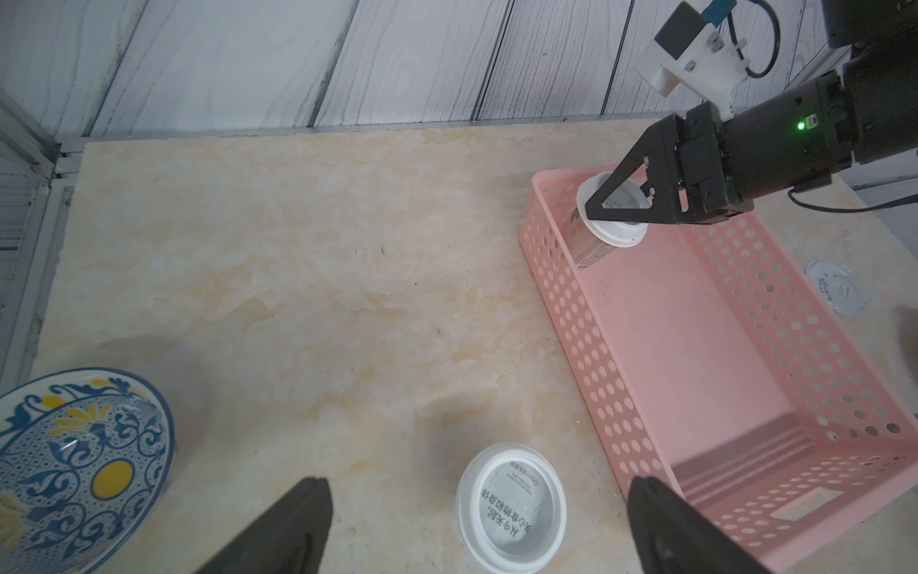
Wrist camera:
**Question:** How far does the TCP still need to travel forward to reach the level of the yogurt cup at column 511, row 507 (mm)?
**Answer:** 66 millimetres

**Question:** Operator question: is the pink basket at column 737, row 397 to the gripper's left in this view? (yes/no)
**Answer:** no

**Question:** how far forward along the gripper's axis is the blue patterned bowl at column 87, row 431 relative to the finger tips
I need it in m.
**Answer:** 0.100 metres

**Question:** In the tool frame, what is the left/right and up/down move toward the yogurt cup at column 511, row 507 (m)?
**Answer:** 0.027 metres to the right; 0.115 metres down

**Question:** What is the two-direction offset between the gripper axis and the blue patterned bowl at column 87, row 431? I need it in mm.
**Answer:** 267 millimetres to the left; 89 millimetres down

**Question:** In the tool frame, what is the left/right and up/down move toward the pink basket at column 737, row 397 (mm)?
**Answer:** 285 millimetres to the right; 150 millimetres down

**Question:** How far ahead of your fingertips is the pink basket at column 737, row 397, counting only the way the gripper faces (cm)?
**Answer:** 19.8 centimetres

